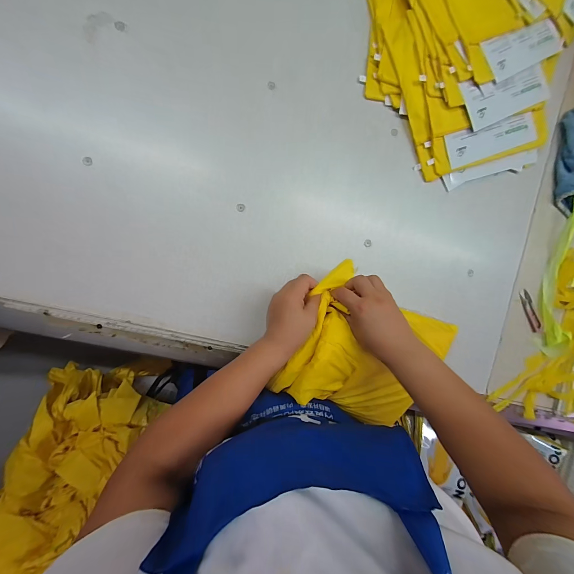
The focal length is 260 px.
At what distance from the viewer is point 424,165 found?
1.655 ft

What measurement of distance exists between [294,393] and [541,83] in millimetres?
769

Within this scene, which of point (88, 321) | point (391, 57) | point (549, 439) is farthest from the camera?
point (549, 439)

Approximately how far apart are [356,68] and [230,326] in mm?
525

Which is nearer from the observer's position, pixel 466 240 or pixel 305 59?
pixel 305 59

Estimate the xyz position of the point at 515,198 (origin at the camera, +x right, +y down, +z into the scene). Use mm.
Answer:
(491, -190, 557)

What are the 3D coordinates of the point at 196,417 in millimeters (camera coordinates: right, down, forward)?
(-102, 146, 290)

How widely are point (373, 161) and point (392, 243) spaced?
16.0 cm

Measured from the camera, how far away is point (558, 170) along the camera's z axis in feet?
1.85

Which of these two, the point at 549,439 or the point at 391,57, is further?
the point at 549,439

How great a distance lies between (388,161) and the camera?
0.50m

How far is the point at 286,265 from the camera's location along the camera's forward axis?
0.47m

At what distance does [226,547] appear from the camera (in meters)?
0.16

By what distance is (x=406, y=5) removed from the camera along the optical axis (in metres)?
0.47

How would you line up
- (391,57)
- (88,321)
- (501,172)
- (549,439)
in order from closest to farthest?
1. (88,321)
2. (391,57)
3. (501,172)
4. (549,439)

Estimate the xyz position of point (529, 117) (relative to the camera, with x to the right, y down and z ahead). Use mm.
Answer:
(492, -342, 525)

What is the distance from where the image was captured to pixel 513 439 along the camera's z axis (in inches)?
11.45

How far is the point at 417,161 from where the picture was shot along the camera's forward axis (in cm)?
50.6

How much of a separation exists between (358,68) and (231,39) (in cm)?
23.2

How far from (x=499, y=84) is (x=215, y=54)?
53.0cm

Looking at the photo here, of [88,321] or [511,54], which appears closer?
[88,321]

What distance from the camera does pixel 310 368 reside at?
0.36m

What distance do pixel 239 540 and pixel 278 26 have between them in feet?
2.27
